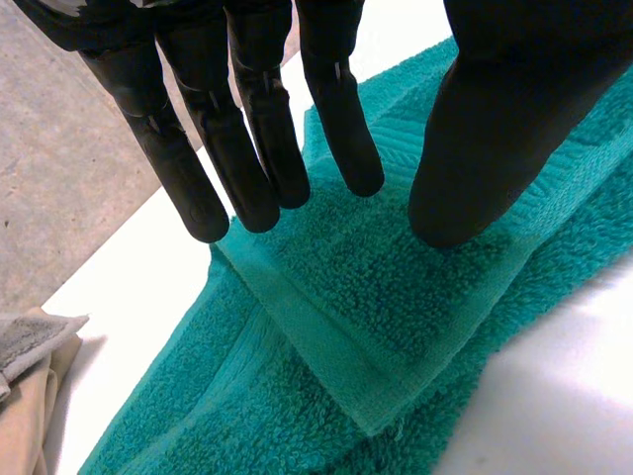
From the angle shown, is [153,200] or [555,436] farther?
[153,200]

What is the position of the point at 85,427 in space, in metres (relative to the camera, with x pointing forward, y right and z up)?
(0.225, -0.136, -0.109)

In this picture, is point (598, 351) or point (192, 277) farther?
point (192, 277)

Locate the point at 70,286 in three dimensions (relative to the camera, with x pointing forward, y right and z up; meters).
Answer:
(0.491, -0.315, -0.058)

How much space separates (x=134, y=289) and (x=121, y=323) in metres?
0.04

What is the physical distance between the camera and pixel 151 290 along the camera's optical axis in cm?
31.1

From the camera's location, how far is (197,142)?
61.4 centimetres

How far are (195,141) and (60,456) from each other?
19.21 inches

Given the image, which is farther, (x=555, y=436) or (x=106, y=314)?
(x=106, y=314)

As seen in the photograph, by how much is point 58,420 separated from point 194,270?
0.415 ft

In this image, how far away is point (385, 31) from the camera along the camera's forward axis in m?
0.44

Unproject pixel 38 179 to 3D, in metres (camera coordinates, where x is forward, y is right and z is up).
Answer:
(0.499, -0.362, 0.080)

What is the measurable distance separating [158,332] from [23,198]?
37.9 cm

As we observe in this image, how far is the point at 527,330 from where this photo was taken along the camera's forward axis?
0.374 ft

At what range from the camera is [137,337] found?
0.27m

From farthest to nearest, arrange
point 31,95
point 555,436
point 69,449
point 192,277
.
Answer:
point 31,95 → point 192,277 → point 69,449 → point 555,436

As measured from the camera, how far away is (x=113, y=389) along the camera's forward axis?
237mm

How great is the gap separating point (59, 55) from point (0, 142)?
13.4 centimetres

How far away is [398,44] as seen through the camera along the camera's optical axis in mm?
379

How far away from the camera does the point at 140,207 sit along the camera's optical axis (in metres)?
0.58

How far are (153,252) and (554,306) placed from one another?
1.140ft

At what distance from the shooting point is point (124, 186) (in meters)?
0.56

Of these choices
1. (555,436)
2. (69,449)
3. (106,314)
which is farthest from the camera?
(106,314)
